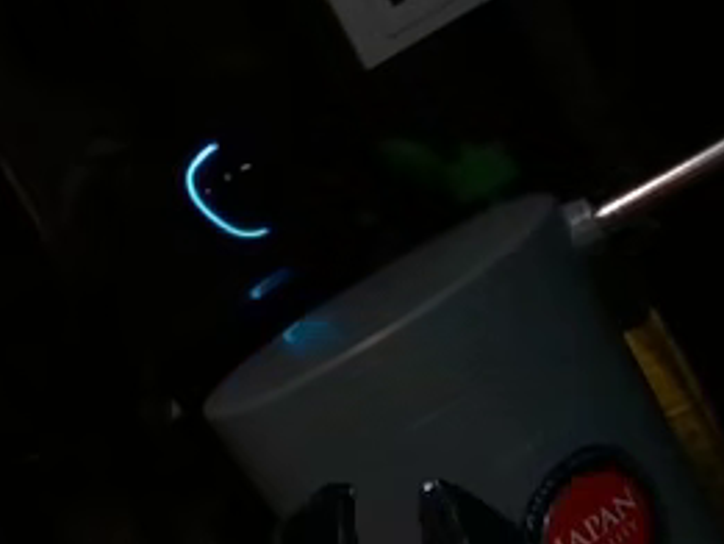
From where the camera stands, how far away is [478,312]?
32.1 centimetres

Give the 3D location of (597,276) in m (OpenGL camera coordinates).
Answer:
(0.074, -0.002, -0.357)

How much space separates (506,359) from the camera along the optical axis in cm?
32.3

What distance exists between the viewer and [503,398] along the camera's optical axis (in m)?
0.322

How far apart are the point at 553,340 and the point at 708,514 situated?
0.280 feet

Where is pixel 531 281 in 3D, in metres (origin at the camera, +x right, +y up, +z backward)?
(0.049, -0.004, -0.329)

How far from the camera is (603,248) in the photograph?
356 millimetres

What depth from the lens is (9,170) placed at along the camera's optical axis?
494 millimetres

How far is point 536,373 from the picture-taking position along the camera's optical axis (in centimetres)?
32.6

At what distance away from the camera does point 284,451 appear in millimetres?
333

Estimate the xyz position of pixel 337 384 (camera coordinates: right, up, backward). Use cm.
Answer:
(-0.8, -3.3, -32.0)

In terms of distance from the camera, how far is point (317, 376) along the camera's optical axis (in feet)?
1.058

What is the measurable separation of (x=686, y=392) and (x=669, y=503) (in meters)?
0.167

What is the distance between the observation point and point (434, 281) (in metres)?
0.338
